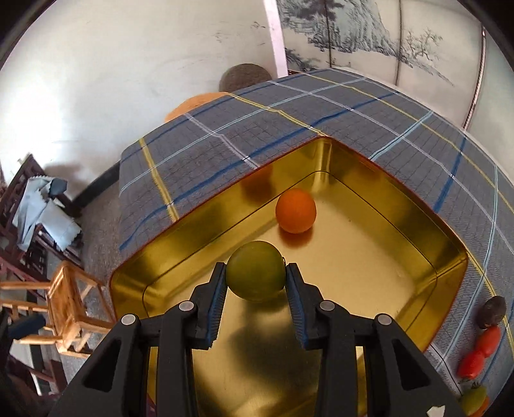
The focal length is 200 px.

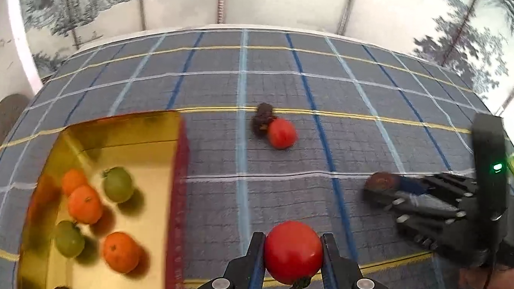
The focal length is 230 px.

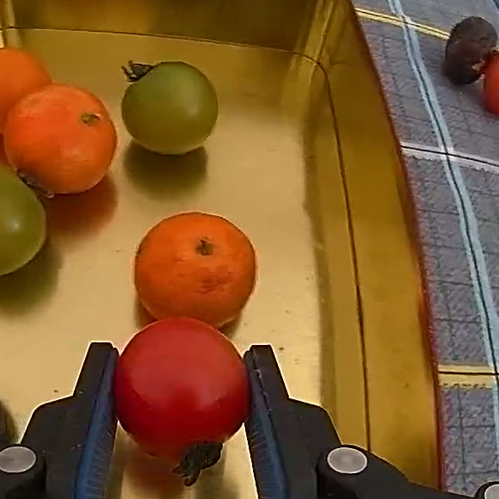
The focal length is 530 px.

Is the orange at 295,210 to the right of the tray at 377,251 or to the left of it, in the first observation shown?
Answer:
left
